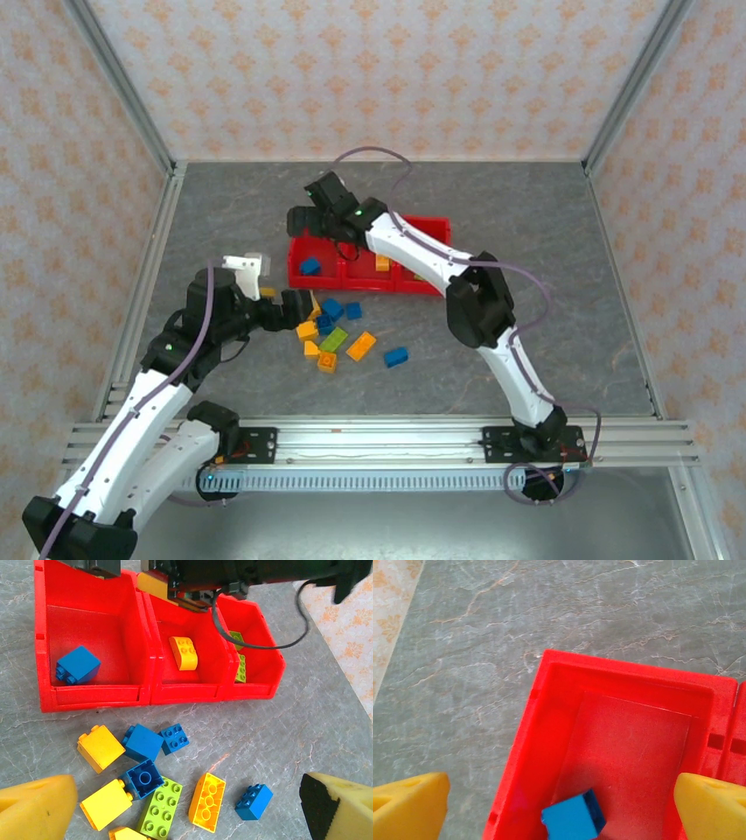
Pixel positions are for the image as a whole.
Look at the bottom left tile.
The object referred to as the yellow lego at <184, 653> is roughly 58 mm long.
The span of the yellow lego at <184, 653> from edge to edge is 36 mm.
The yellow lego at <184, 653> appears at a camera distance of 371 mm.
